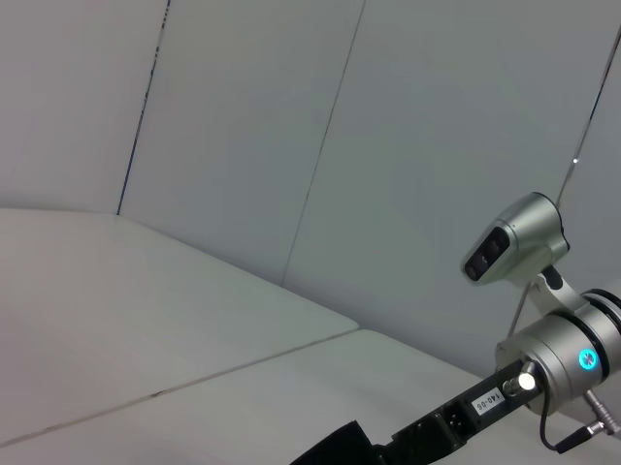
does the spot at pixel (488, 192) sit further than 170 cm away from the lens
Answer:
no
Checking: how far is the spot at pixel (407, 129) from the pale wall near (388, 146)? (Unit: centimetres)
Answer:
approx. 3.9 cm
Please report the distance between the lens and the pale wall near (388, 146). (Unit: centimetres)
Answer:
approx. 93.8 cm
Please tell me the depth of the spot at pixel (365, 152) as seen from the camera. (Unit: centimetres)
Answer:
approx. 95.6 cm
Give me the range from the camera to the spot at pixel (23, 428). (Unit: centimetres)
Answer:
approx. 42.8 cm
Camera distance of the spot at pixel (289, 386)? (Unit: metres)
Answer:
approx. 0.632 m
